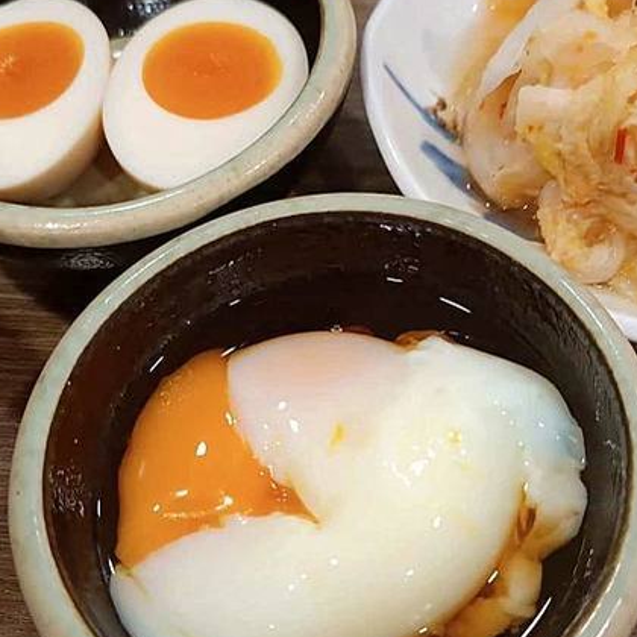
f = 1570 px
[request] how far apart the egg yolk near (190, 464) and the spot at pixel (446, 572)
[reply] 49 mm
[request] Which is nearest the camera out of the spot at pixel (425, 484) and the spot at pixel (163, 226)?
[reply] The spot at pixel (425, 484)
[request] Work out how far the egg yolk near (190, 464) is from the camera's viewpoint.
[reply] 278 mm
[request] Tell me if the spot at pixel (446, 572) is farther away than the spot at pixel (20, 627).
[reply] No
[request] Measure the spot at pixel (163, 226) to the spot at pixel (425, 484), straight line.
[reply] 90 mm
